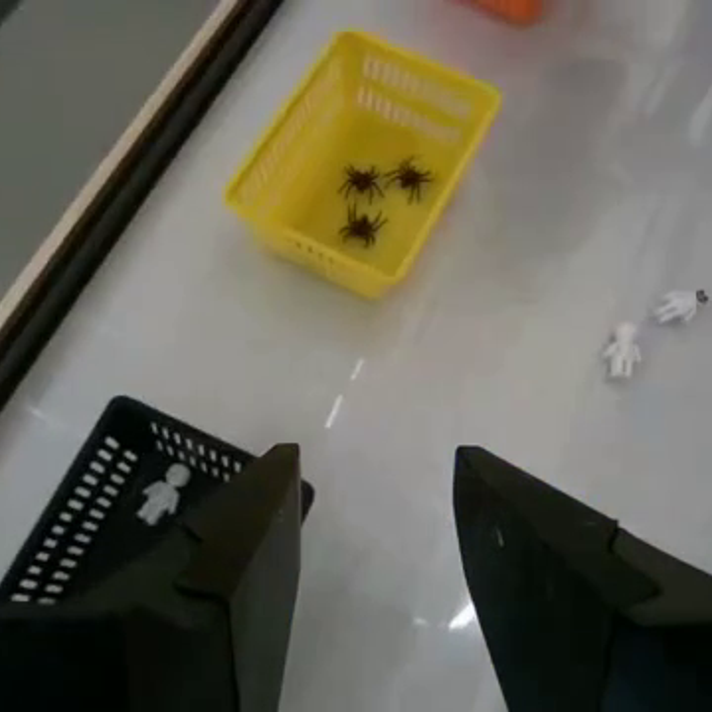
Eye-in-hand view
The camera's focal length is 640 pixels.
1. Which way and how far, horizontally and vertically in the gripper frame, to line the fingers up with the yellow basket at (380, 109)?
Right: 3 cm and up: 7 cm.
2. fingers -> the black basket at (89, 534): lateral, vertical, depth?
Left: 13 cm, down: 14 cm and forward: 19 cm.
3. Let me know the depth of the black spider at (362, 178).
~42 cm.
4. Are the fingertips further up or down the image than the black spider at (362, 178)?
Down.
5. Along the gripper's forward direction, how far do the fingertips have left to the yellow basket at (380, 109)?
~37 cm.
